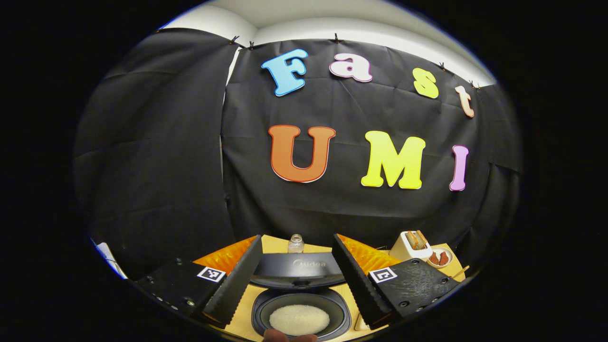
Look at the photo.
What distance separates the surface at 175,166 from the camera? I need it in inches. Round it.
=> I'd estimate 19 inches.
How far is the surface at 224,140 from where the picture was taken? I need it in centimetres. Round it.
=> Roughly 71 centimetres.
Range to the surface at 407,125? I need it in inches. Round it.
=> The camera is 22 inches from the surface at 407,125.
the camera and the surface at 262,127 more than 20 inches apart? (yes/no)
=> Yes
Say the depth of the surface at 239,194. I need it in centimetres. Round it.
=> 77 centimetres from the camera.
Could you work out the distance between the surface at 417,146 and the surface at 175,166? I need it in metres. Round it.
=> Best guess: 1.13 metres.
